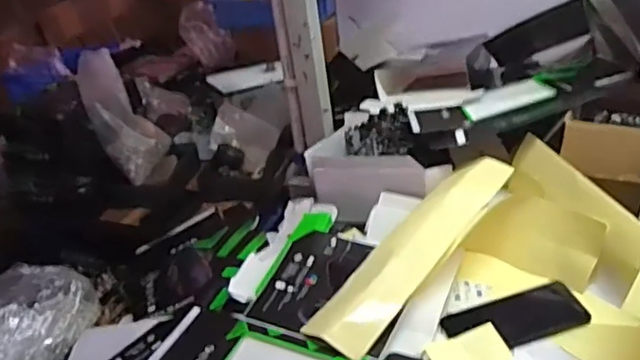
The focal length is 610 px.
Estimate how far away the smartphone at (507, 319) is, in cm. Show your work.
Edge pixels: (446, 336), (575, 296)
Real span across the view ≈ 15.8 cm
Span in the image = √((575 - 446)² + (336 - 296)²) = 135 px
Depth = focal length · real span / span in the image = 610 · 15.8 / 135 = 71.4 cm
